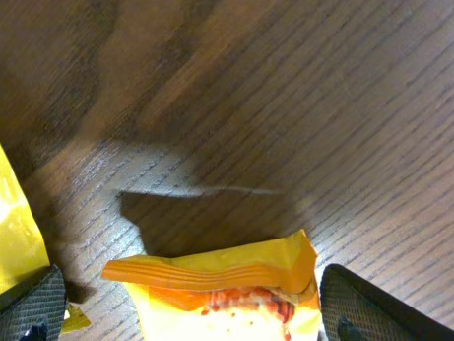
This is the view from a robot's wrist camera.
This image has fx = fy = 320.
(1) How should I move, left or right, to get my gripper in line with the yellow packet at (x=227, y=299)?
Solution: right
